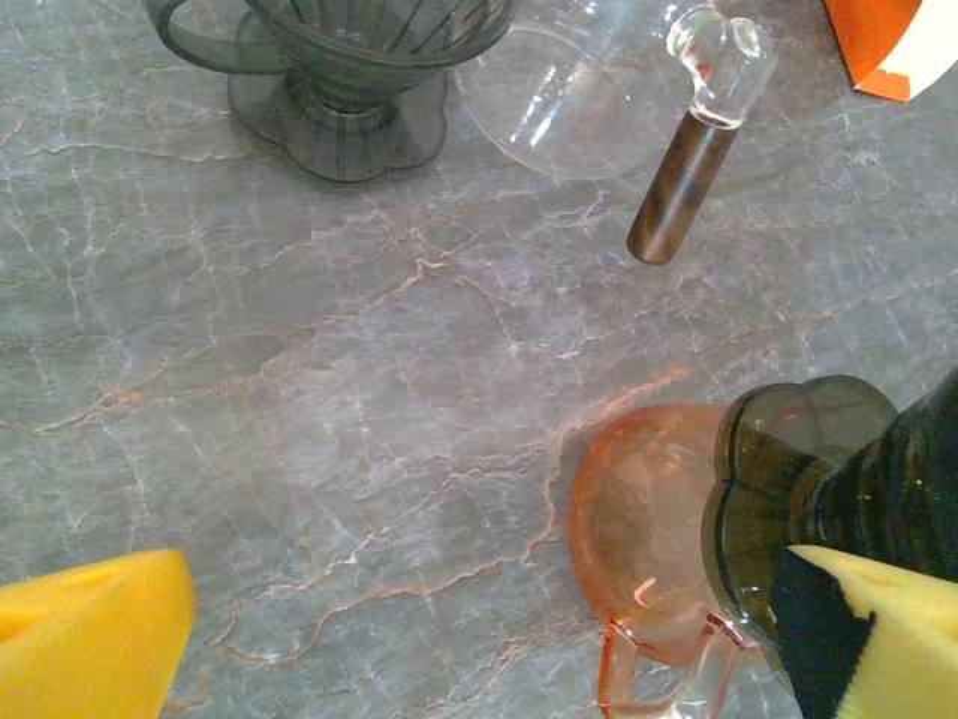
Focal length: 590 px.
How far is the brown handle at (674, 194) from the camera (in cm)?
22.8
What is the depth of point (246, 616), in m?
0.20
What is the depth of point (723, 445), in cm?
16.9
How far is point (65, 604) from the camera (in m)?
0.07
